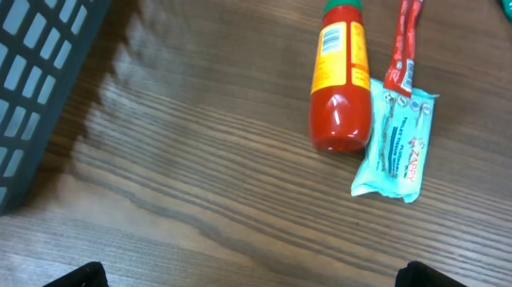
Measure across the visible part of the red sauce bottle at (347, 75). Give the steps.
Real size: about 5.2 cm
Edge pixels: (313, 75), (369, 75)
Size in the image = 369 - 313 = 56 px
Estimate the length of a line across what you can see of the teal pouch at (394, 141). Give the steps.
Real size: about 10.3 cm
Edge pixels: (384, 195), (403, 96)
Size in the image = sqrt((403 - 384)^2 + (195 - 96)^2) = 101 px
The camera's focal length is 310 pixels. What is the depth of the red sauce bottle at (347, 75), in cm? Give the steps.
Distance from the camera = focal length * real size / size in the image = 310 * 5.2 / 56 = 28.8 cm
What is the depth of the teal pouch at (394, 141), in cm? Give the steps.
Distance from the camera = focal length * real size / size in the image = 310 * 10.3 / 101 = 31.6 cm
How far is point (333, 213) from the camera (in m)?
0.33
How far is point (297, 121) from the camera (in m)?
0.34
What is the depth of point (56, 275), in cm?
32.1
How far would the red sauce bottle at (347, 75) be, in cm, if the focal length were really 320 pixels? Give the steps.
Distance from the camera = focal length * real size / size in the image = 320 * 5.2 / 56 = 29.7 cm
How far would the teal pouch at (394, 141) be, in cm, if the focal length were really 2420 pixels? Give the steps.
Distance from the camera = focal length * real size / size in the image = 2420 * 10.3 / 101 = 246.8 cm
